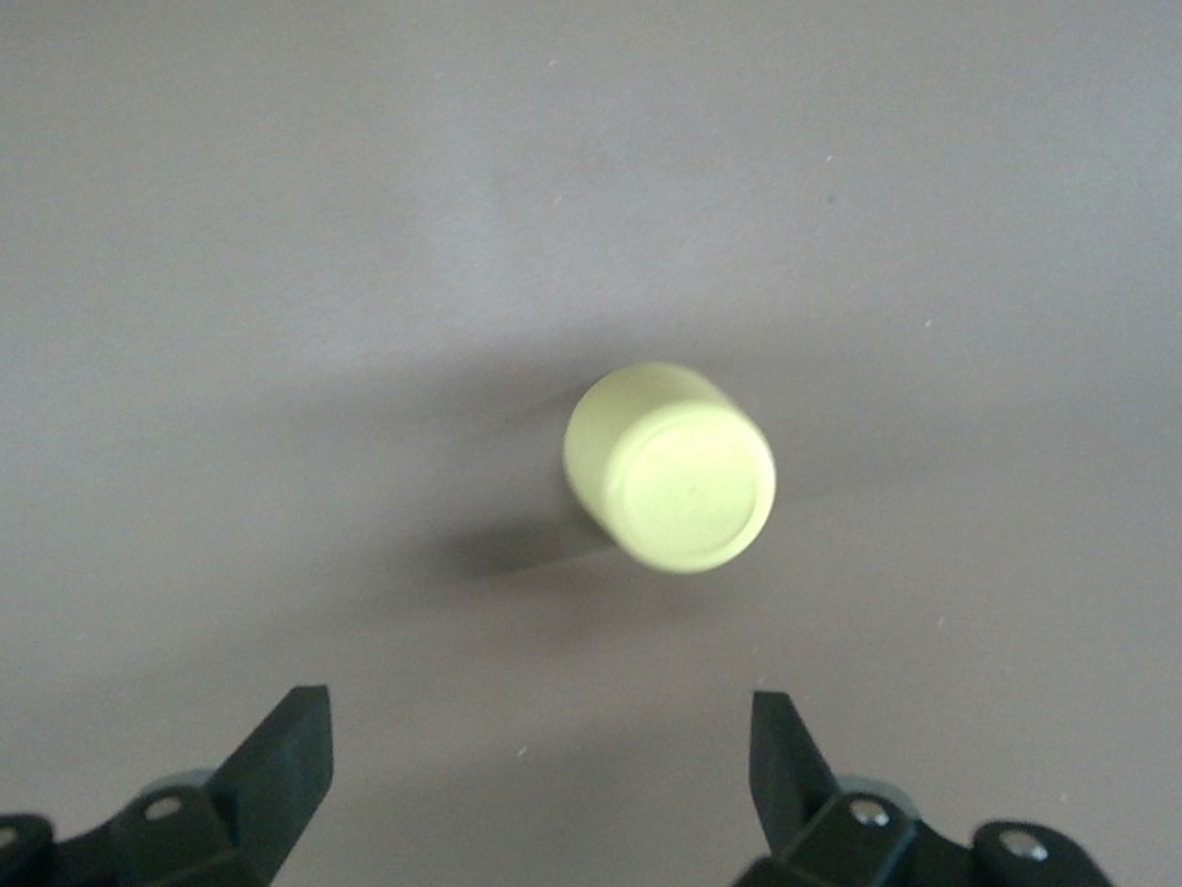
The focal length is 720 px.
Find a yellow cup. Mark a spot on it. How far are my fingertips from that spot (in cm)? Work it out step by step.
Where the fingertips would meet: pixel (548, 706), depth ≈ 16.4 cm
Yellow cup: pixel (673, 468), depth ≈ 22.5 cm
Ahead = object depth - fingertip depth = 22.5 - 16.4 = 6.1 cm
Right of the fingertips ≈ 3.5 cm
Down from the fingertips ≈ -5.3 cm
Straight-line distance = sqrt(ahead^2 + right^2 + down^2) = sqrt(6.1^2 + 3.5^2 + (-5.3)^2) = 8.8 cm
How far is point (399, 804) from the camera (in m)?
0.33
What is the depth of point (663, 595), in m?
0.32
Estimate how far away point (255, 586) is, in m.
0.31
